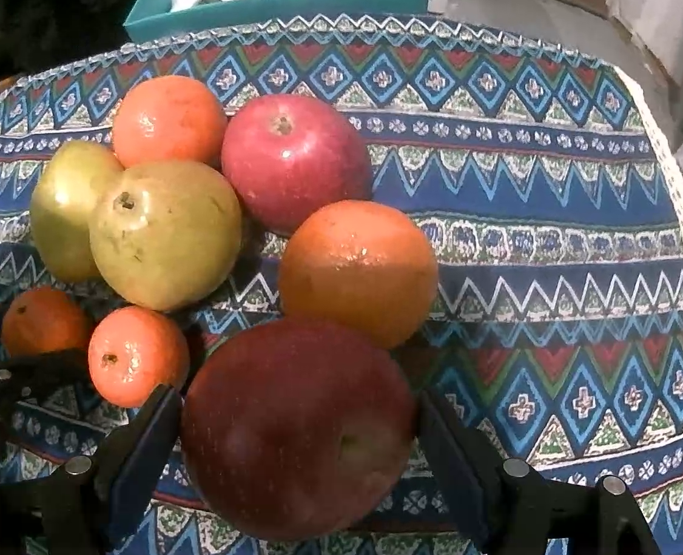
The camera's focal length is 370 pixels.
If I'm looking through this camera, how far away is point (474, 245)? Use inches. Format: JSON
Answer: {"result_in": 7.5}
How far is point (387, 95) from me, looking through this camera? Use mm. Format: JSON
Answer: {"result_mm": 226}
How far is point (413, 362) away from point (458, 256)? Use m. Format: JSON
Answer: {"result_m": 0.060}
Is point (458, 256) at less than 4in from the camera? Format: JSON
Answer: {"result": false}
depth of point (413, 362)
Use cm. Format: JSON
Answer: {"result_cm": 16.8}
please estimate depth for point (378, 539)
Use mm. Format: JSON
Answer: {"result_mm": 128}
